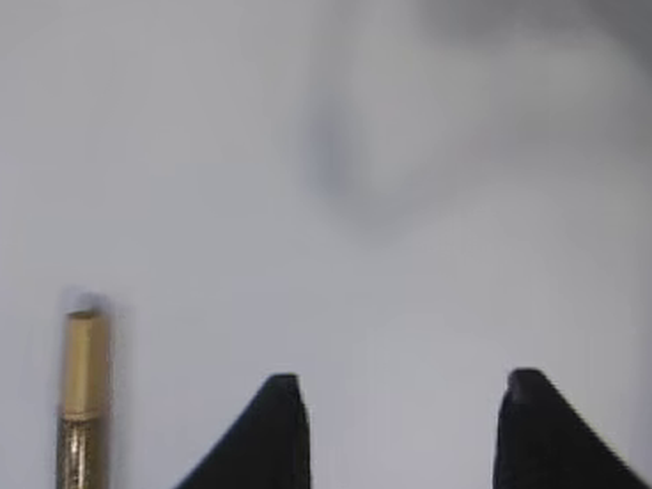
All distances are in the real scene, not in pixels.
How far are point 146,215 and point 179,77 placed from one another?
45 mm

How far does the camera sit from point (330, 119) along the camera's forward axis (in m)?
0.264

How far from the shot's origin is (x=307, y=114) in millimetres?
265

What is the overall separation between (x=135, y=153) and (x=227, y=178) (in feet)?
0.100

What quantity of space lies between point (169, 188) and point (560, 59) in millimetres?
127

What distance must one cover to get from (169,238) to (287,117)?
55 millimetres

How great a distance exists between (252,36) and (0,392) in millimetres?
145

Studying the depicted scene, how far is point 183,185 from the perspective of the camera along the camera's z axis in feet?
0.911

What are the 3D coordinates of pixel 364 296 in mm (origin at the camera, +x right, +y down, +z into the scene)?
(12, 16, 271)

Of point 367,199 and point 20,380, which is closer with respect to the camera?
point 367,199

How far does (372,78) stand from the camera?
0.849 ft

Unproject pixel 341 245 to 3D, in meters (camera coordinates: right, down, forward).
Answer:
(0.005, 0.000, 0.270)

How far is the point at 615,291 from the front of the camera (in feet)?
0.834

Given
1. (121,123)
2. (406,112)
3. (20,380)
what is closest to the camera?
(406,112)

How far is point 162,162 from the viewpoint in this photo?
27.8 cm

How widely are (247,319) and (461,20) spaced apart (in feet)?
0.375

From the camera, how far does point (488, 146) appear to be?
0.836ft

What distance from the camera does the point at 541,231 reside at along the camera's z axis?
0.839ft

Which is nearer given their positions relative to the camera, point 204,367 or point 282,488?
point 282,488

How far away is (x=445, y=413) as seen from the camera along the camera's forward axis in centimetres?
27.2

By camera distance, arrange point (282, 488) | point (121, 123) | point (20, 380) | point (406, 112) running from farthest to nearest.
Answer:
1. point (20, 380)
2. point (121, 123)
3. point (406, 112)
4. point (282, 488)

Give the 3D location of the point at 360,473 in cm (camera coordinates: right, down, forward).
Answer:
(1.1, 7.3, 28.1)

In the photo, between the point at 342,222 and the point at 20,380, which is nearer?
the point at 342,222
